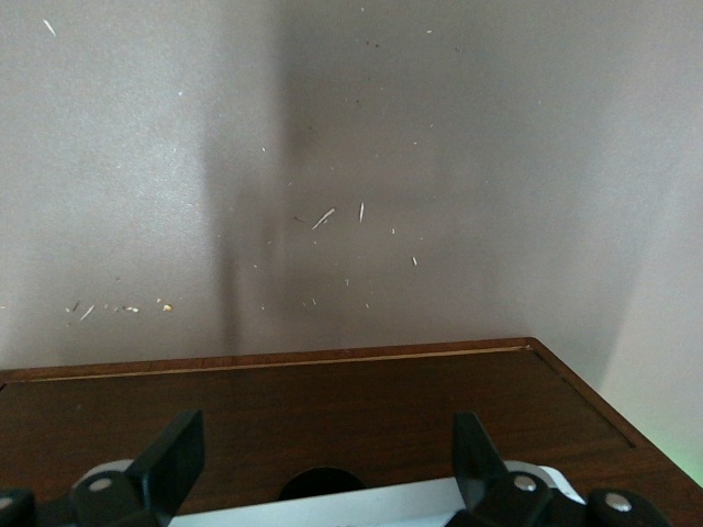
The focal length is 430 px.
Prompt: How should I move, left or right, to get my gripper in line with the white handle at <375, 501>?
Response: That's right.

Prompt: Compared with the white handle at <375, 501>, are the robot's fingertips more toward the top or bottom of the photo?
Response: The robot's fingertips are closer to the top edge than the white handle at <375, 501>.

